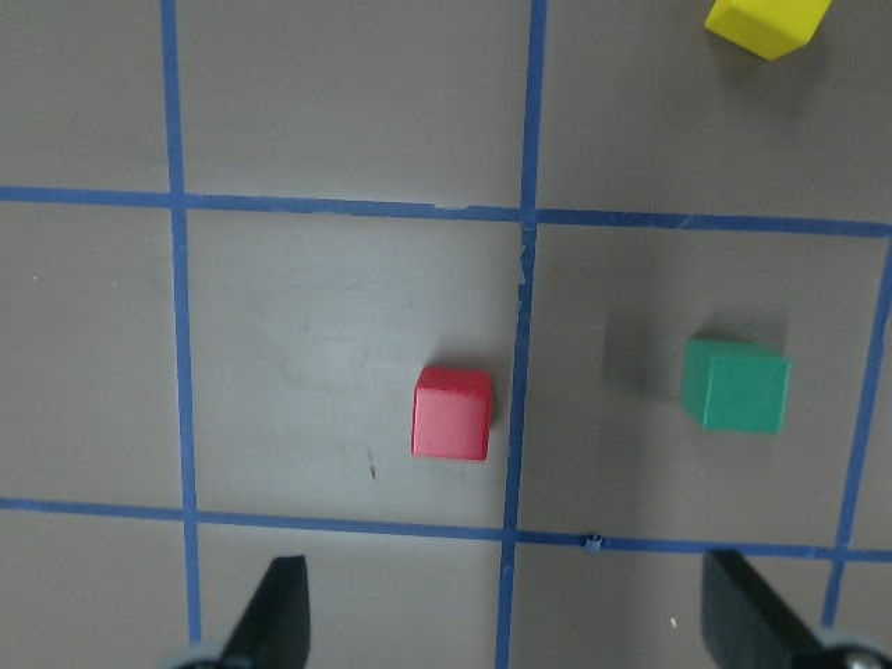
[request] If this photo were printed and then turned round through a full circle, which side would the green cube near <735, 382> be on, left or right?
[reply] right
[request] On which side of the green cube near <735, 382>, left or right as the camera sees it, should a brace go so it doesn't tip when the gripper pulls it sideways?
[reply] left
